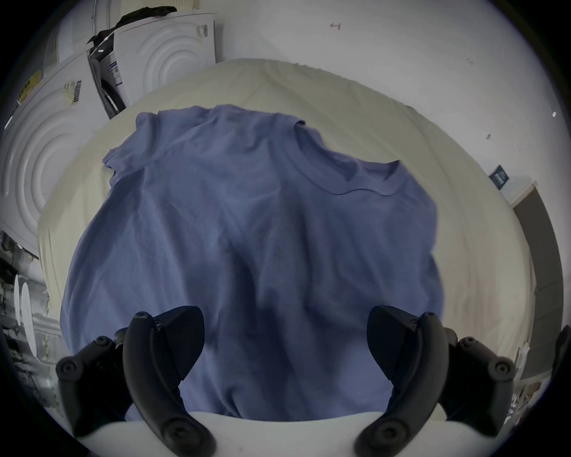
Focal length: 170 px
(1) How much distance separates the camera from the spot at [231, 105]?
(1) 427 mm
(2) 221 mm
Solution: (2)
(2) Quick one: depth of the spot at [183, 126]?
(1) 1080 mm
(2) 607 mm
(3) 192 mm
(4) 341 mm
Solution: (3)
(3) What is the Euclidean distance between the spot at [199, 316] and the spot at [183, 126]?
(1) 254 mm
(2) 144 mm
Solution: (1)
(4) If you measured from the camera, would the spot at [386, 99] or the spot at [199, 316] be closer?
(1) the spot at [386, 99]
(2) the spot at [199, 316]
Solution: (2)
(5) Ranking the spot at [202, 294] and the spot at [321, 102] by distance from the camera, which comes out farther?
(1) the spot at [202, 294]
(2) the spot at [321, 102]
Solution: (2)
